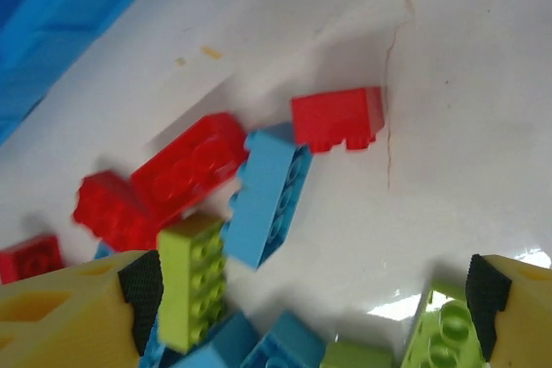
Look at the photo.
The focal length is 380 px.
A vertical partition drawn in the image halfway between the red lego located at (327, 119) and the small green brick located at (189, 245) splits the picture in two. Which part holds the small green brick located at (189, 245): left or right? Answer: left
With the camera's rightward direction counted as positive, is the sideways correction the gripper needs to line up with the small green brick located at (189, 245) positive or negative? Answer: negative
